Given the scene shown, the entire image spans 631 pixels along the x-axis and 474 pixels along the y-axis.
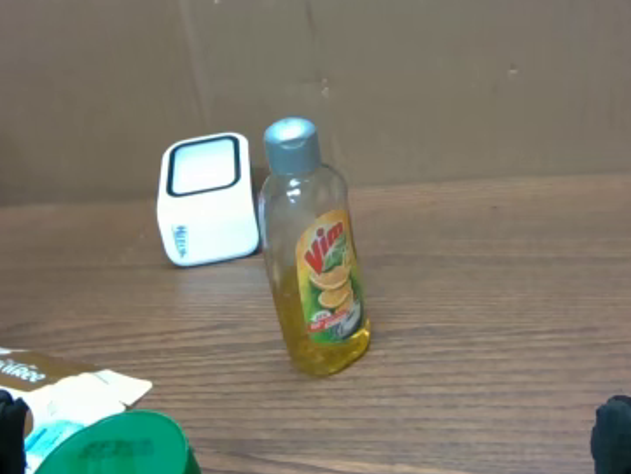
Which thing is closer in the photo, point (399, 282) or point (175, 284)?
point (399, 282)

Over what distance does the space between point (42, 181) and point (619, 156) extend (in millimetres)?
697

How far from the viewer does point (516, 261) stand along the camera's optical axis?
453mm

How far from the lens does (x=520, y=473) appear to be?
0.29 metres

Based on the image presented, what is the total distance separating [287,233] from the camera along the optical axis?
0.34m

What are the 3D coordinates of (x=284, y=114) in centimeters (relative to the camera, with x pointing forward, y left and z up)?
(62.4, 3.4, 13.5)

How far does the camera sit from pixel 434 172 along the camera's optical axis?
611 mm

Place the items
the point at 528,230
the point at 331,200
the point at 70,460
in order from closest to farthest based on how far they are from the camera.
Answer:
the point at 70,460
the point at 331,200
the point at 528,230

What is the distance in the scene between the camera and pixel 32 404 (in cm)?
36.4

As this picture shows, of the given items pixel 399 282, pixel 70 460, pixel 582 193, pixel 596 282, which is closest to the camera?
pixel 70 460

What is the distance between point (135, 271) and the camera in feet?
1.80

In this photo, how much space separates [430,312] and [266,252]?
137 mm

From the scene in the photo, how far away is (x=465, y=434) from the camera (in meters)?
0.32

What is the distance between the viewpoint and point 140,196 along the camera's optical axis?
0.73 metres

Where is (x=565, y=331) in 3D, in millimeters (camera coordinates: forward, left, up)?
(373, -165, -62)

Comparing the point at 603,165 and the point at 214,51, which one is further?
the point at 214,51

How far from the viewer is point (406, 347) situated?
387 millimetres

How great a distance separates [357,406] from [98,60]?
513 millimetres

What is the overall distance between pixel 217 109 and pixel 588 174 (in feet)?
1.32

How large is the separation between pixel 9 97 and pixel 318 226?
1.852 ft

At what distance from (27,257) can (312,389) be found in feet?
1.34

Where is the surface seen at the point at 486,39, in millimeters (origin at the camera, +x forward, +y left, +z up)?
(533, -165, 190)

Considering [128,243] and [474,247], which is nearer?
[474,247]
